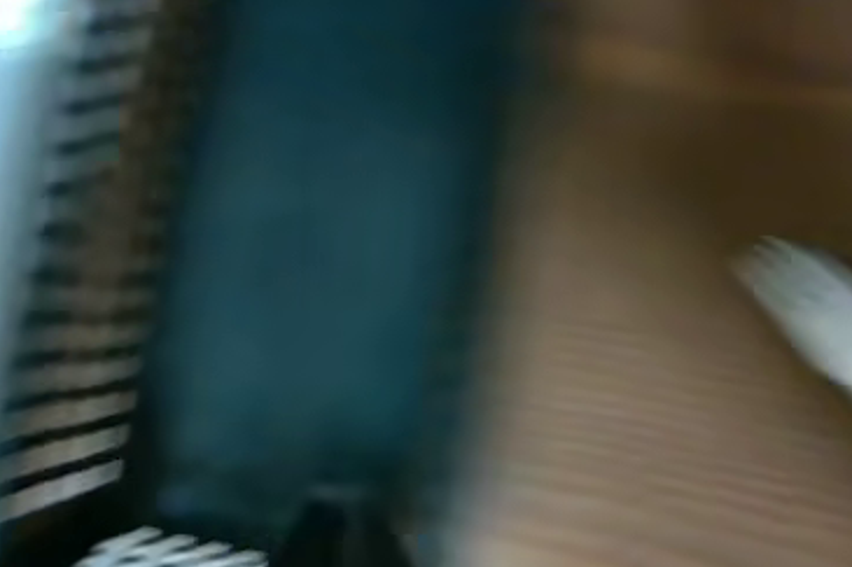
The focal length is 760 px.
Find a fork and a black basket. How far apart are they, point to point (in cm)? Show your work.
Fork: pixel (848, 332), depth: about 26.5 cm
Black basket: pixel (274, 129), depth: about 28.5 cm
Offset in the image plane: about 21.7 cm
Depth offset = 28.5 - 26.5 = 2.0 cm
Distance = sqrt(offset in the image plane^2 + depth offset^2) = sqrt(21.7^2 + 2.0^2) = 21.8 cm
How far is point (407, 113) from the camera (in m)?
0.282
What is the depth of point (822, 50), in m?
0.273
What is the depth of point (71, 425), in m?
0.273
